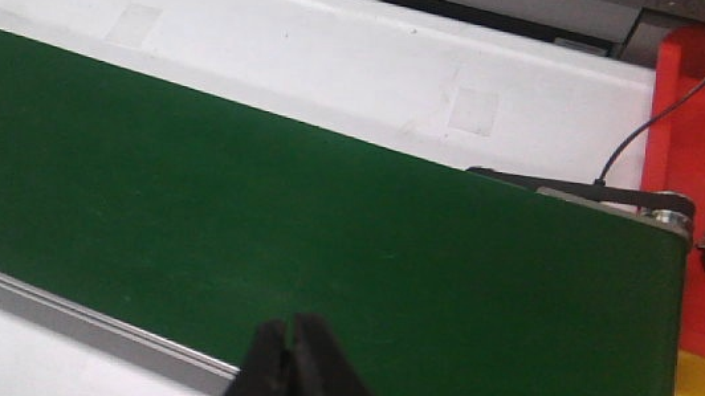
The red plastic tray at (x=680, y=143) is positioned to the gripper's right.
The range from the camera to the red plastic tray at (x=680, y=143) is 449 millimeters.
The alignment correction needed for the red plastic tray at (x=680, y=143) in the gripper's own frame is 264 millimeters right and 56 millimeters down.
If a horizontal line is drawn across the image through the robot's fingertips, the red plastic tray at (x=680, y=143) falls above it.
